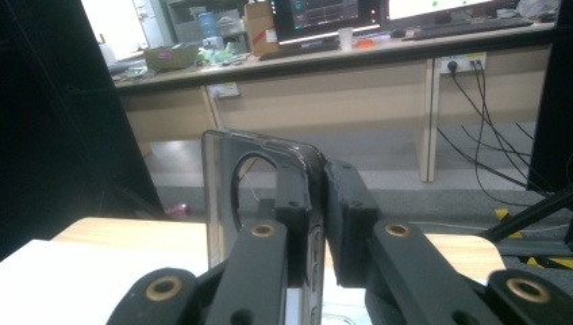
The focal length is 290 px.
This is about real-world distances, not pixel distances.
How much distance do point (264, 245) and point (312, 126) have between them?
63.38 inches

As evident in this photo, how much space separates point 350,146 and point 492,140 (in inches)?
34.54

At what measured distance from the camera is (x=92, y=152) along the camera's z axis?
141.6 cm

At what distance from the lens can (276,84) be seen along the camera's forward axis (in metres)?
1.57

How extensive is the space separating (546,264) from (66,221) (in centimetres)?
201.0

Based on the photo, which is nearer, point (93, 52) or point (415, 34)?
point (93, 52)

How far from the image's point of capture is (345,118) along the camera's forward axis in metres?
1.58

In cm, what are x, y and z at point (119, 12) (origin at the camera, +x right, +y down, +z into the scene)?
(-131.4, -117.8, 229.6)

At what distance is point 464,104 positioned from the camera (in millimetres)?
1381

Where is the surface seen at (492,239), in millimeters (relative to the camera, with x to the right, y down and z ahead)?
(802, 297, 1134)

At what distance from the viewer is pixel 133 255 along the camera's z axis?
18.88 inches

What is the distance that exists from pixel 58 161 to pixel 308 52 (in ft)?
4.38

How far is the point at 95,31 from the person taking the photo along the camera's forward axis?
3.957ft

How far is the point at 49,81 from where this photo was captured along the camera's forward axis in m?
1.23

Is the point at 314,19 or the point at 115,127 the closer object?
the point at 115,127

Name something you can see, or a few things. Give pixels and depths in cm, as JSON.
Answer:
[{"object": "translucent phone case", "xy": [223, 197], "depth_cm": 16.6}]

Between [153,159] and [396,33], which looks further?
[153,159]

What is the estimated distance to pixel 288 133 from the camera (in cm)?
171.1
